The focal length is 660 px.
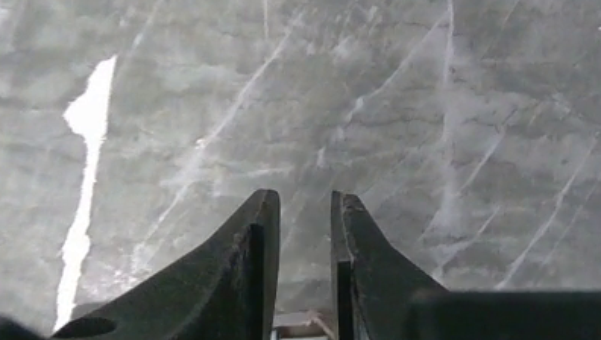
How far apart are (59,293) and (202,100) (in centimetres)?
6.3

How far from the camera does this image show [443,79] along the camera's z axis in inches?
6.44

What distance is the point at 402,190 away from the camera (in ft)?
0.560

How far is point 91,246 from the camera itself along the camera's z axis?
17.3 centimetres

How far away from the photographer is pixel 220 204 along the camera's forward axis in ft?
0.561

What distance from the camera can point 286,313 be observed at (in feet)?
0.586

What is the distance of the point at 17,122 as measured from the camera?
16.5 centimetres

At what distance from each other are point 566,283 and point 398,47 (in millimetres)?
79

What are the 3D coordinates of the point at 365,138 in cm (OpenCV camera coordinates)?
(1.7, -0.8, 16.7)

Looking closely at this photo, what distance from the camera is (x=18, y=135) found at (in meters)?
0.166

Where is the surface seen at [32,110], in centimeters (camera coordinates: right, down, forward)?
(-6.6, -1.5, 16.4)

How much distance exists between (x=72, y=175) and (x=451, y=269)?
0.332ft

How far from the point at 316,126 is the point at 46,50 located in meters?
0.068

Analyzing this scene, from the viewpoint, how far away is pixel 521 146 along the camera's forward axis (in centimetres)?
16.8

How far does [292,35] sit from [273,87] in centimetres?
1.4

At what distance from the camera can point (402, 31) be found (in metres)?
0.160

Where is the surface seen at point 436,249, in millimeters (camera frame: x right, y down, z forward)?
(36, 21, 175)

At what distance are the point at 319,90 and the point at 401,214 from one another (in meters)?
0.039
